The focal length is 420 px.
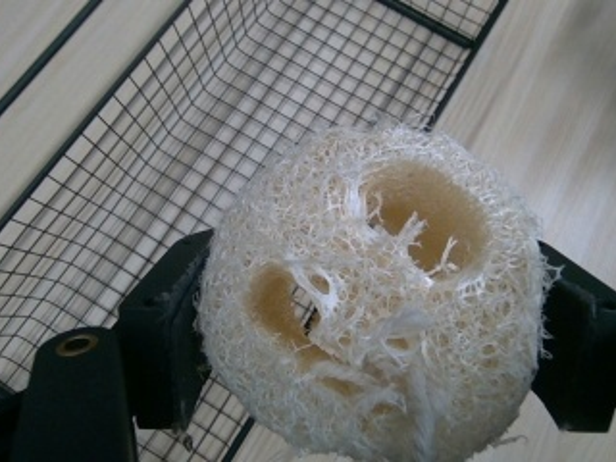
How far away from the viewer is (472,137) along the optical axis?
0.290 meters

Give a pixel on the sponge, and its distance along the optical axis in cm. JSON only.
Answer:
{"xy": [372, 289], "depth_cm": 6.8}

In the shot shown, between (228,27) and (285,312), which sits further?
(228,27)

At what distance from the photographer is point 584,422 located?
0.234 ft

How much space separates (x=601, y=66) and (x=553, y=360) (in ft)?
1.055

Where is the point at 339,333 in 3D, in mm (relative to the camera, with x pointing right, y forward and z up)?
(5, 67, -16)

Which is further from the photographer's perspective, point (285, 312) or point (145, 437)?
point (145, 437)

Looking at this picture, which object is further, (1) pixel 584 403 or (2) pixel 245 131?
(2) pixel 245 131

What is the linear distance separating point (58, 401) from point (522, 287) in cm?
7.1

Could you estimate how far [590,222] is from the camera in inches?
10.90

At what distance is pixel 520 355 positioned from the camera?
67mm

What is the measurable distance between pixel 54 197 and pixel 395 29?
266 mm

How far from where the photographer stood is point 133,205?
0.277 metres

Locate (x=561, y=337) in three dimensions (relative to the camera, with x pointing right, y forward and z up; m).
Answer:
(0.046, 0.074, -0.019)

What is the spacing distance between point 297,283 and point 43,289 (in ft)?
0.837

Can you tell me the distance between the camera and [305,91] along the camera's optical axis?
0.973ft

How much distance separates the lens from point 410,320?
2.59 inches

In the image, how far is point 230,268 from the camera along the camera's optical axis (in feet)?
0.241
